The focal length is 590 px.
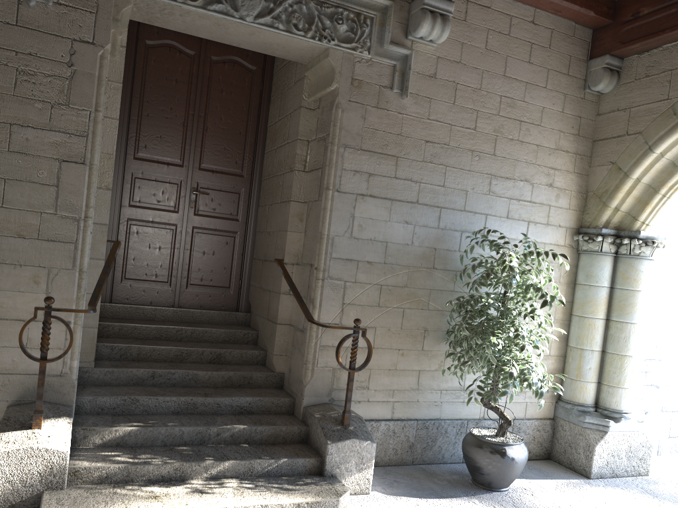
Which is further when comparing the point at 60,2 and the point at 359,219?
the point at 359,219

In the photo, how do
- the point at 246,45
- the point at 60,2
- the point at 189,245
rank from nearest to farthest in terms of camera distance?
the point at 60,2
the point at 246,45
the point at 189,245

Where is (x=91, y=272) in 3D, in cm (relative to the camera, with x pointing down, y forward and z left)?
(-5, 340, 143)

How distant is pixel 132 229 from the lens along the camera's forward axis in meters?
4.22

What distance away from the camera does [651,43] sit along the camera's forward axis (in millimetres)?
3828

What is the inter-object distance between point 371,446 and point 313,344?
2.28ft

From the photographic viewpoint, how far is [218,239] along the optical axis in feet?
14.7

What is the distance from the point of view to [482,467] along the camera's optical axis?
355cm

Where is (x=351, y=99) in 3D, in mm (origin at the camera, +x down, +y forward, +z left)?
(-1094, 3528, -74)

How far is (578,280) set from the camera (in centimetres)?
428

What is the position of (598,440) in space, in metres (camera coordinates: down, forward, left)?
(1.10, 4.04, -1.79)

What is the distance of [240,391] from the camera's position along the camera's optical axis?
12.1ft

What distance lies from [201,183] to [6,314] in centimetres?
185

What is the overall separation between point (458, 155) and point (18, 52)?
101 inches

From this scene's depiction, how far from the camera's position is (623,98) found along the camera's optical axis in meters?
4.10

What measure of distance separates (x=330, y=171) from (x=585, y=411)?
2508 millimetres

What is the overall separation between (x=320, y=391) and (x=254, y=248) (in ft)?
4.70

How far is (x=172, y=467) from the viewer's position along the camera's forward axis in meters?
2.91

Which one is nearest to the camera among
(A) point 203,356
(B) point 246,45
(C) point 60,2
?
(C) point 60,2

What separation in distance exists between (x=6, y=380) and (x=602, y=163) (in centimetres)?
401

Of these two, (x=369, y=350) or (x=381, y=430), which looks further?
(x=381, y=430)

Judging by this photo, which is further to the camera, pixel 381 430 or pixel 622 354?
pixel 622 354

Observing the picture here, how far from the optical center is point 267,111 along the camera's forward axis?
4512mm
